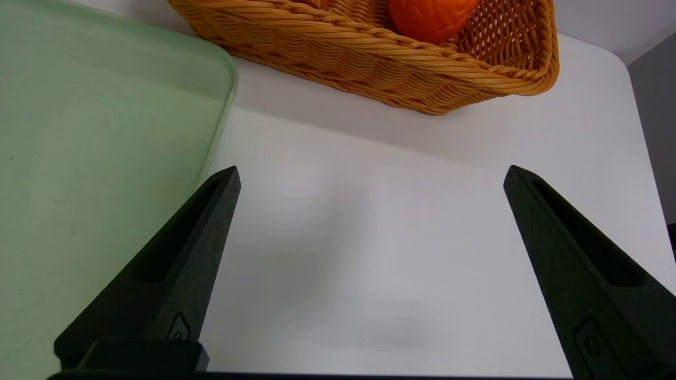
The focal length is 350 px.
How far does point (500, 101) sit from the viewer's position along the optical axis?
0.330 metres

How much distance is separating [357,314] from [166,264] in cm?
16.5

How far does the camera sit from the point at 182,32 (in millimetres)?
280

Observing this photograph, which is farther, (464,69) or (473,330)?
(473,330)

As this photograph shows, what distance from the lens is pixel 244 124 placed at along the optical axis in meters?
0.259

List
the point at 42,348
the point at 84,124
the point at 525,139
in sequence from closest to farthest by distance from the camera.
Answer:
1. the point at 42,348
2. the point at 84,124
3. the point at 525,139

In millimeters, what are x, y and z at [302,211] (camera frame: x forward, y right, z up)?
(243, -25, -15)

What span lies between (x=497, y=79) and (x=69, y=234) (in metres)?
0.276

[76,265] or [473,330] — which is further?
[473,330]

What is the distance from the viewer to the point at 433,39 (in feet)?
0.957

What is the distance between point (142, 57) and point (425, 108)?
224 millimetres

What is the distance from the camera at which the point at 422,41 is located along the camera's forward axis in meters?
0.295

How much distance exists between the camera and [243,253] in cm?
22.3

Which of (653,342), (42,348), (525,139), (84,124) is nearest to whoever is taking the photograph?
(653,342)

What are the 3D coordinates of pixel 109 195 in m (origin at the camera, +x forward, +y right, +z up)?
(0.218, -0.144, -0.004)

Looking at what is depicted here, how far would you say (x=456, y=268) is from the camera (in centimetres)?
25.2

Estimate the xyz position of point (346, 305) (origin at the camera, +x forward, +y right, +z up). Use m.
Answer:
(0.225, 0.006, -0.076)

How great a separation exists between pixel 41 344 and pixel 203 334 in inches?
3.15

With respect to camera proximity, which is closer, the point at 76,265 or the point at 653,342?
the point at 653,342

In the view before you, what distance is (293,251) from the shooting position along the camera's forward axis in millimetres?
231

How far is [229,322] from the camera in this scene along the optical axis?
20.6 centimetres

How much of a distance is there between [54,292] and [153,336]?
0.181 meters

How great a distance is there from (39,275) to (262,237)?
0.407 feet
